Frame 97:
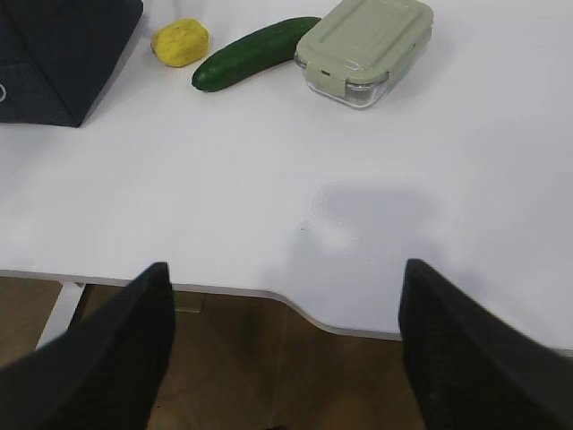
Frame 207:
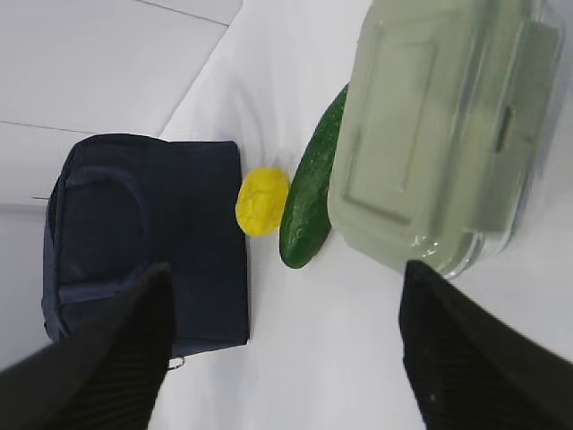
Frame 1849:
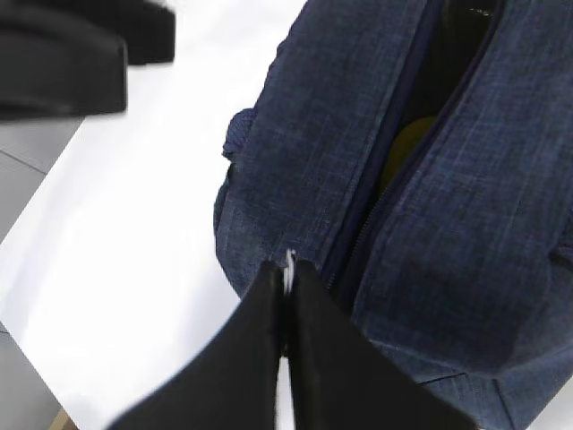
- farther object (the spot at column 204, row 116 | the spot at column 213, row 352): the spot at column 204, row 116
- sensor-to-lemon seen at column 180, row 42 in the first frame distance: 512 mm
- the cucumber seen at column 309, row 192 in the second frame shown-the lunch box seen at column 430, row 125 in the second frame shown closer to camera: the lunch box
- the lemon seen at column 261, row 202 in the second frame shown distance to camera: 399 mm
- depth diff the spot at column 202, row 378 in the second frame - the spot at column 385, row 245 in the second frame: 370 mm
